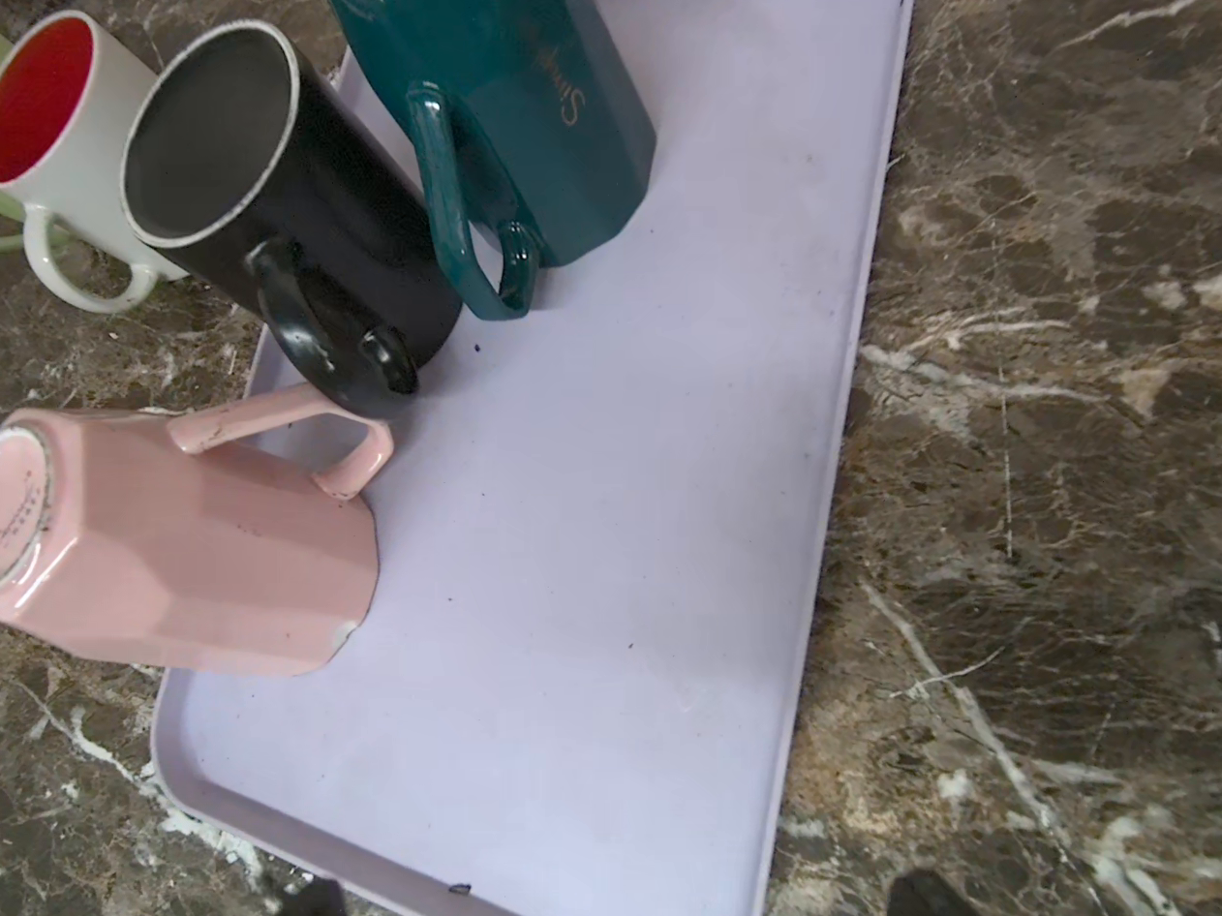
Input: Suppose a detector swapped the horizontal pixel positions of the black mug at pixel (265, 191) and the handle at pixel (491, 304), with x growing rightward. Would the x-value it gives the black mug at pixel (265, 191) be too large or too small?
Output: Too large
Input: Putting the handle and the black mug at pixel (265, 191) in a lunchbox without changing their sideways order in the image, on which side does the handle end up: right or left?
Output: Right
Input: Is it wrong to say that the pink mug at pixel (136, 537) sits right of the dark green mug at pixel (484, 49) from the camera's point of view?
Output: Yes
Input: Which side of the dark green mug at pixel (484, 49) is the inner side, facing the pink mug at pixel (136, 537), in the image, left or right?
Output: Left
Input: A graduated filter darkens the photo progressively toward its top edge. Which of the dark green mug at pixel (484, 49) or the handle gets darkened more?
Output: The dark green mug
